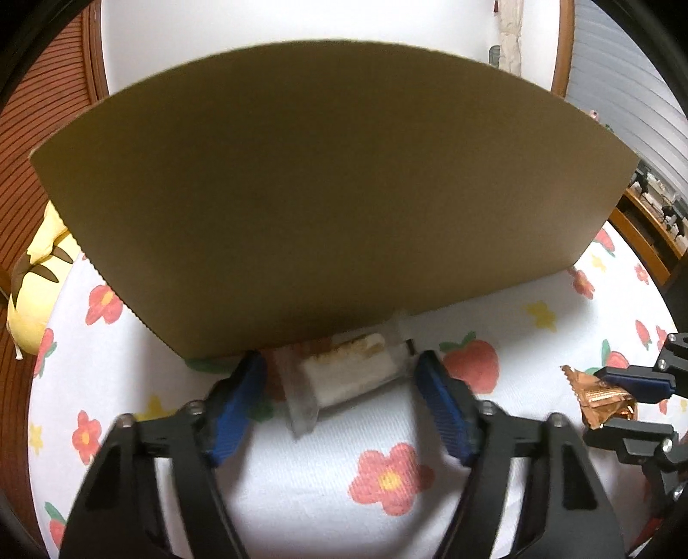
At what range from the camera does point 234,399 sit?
0.079 metres

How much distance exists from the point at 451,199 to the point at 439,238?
0.018 metres

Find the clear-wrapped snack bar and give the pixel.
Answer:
[348, 374]

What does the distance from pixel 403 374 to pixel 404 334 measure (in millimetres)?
21

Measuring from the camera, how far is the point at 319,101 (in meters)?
0.044

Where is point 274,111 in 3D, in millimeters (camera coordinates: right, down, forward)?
(-13, -35, 43)

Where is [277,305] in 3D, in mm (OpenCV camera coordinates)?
(-24, 8, 98)

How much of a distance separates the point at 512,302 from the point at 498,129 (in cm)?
12.3

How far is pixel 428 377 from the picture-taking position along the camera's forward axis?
0.097 meters

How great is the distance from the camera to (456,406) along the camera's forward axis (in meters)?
0.075

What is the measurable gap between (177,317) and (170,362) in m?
0.052

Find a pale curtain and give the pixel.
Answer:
(509,34)

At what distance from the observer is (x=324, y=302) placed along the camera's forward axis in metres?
0.104

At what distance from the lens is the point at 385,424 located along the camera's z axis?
0.342ft

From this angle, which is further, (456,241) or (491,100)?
(456,241)

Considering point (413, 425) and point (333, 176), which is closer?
point (333, 176)

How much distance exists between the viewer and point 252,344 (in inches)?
4.64

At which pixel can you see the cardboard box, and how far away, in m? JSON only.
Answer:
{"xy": [326, 193], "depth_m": 0.064}

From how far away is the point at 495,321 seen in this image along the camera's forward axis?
0.136 m

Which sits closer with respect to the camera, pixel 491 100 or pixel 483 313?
pixel 491 100
